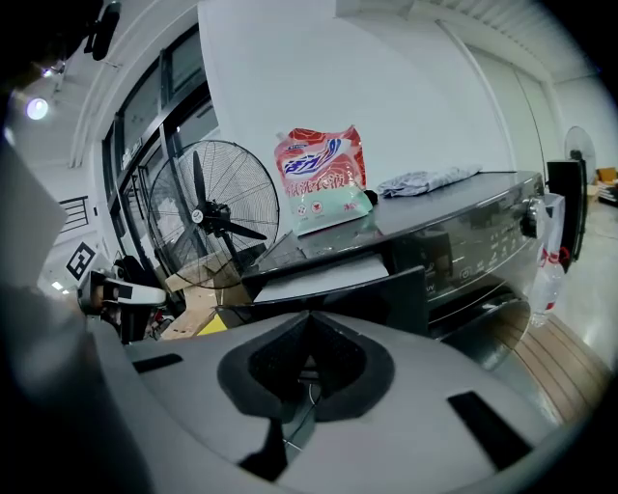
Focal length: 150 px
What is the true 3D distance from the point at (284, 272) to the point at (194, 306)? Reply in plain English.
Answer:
The real-world distance between the point at (284, 272) and the point at (194, 306) is approximately 137.3 cm.
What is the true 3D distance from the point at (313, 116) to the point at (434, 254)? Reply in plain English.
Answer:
The real-world distance between the point at (313, 116) and the point at (434, 254) is approximately 100.3 cm.
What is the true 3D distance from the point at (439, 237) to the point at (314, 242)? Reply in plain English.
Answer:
The real-world distance between the point at (439, 237) and the point at (314, 242) is approximately 16.9 cm.
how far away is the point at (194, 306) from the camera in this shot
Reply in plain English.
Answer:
The point at (194, 306) appears at a camera distance of 101.6 cm.
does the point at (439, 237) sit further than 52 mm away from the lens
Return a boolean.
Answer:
true
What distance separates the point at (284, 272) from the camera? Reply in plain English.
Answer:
The range from the camera to the point at (284, 272) is 19.0 cm.
